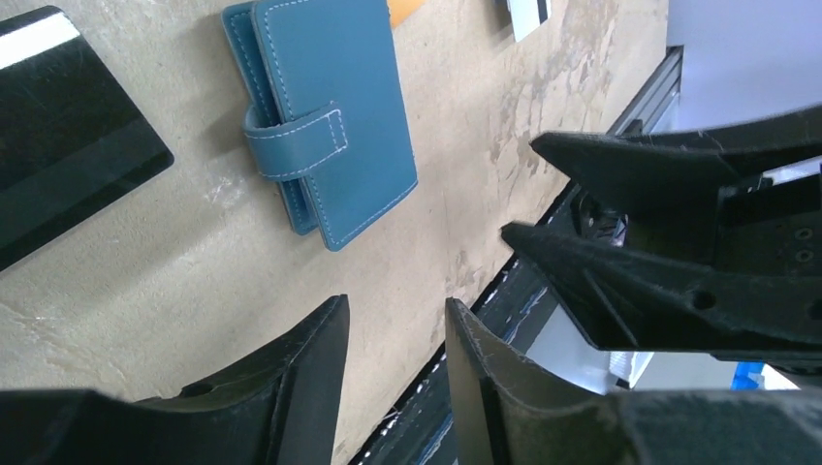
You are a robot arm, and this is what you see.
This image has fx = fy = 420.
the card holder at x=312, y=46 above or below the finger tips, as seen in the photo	above
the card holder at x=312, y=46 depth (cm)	15.8
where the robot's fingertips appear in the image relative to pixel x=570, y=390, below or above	above
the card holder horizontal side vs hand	left
